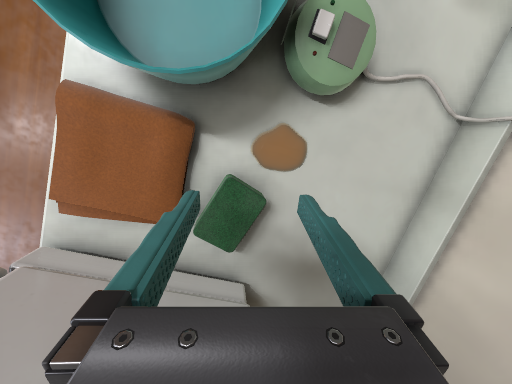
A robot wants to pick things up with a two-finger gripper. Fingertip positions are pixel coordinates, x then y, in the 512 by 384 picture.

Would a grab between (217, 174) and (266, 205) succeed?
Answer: Yes

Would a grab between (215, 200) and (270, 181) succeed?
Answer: No

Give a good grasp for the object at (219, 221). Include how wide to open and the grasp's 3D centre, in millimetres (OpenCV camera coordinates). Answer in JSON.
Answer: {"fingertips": [[203, 195], [254, 224]], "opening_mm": 87, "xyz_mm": [-38, 28, 296]}

